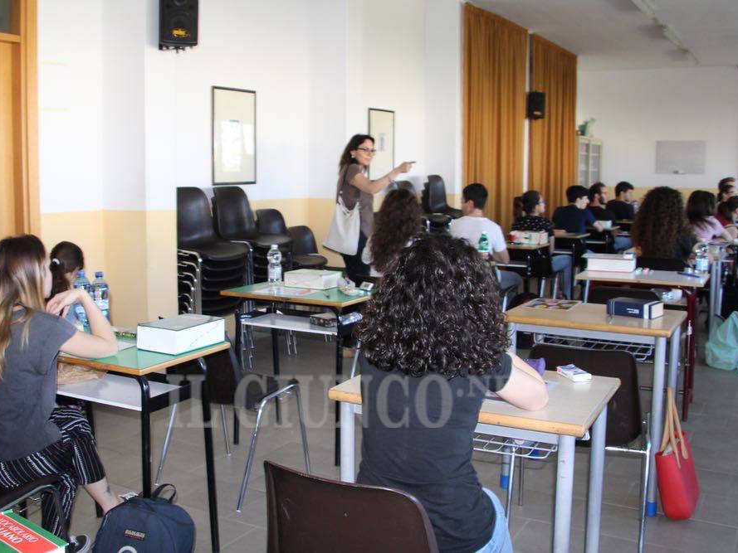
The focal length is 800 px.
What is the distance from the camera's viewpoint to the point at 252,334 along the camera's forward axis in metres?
6.25

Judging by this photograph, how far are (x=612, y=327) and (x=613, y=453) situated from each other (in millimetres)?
552

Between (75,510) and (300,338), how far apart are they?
3231 mm

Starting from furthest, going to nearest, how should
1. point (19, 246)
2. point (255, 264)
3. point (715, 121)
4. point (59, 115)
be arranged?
1. point (715, 121)
2. point (255, 264)
3. point (59, 115)
4. point (19, 246)

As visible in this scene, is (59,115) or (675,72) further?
(675,72)

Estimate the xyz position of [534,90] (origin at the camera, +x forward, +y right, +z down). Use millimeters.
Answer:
(11347, 2345, -2641)

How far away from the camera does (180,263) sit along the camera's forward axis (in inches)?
216

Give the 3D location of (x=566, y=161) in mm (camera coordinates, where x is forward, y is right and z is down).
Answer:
(12786, 3158, -1845)

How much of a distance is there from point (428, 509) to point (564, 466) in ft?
1.78

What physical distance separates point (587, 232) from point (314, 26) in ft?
11.4

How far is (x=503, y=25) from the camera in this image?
1012 centimetres

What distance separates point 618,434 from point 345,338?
5.65ft

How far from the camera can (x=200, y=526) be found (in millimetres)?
2966

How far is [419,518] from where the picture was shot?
144 cm

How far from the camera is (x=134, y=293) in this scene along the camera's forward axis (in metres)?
5.26

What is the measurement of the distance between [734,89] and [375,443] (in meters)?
13.3

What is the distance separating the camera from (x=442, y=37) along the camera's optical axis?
9.03 metres

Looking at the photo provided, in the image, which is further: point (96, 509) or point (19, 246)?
point (96, 509)

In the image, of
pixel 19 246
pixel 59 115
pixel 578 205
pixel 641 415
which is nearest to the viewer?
pixel 19 246

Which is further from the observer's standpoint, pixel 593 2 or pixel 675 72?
pixel 675 72

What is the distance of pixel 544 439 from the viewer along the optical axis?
206 centimetres

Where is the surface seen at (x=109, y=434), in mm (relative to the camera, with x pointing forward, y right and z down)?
(3982, -1309, 795)

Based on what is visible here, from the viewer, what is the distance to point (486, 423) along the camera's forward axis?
2048mm
